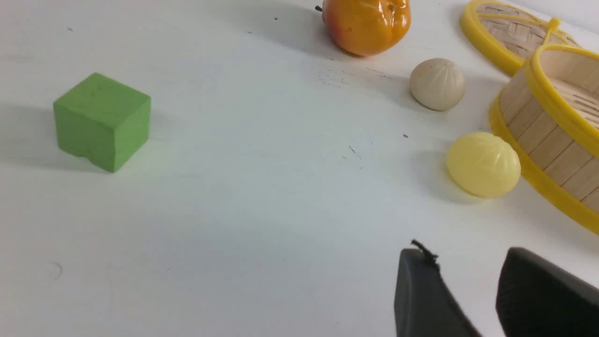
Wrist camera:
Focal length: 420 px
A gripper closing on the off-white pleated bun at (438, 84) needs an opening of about 2.0 inches.
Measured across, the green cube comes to 2.1 inches.
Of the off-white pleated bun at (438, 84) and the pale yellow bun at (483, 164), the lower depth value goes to the pale yellow bun.
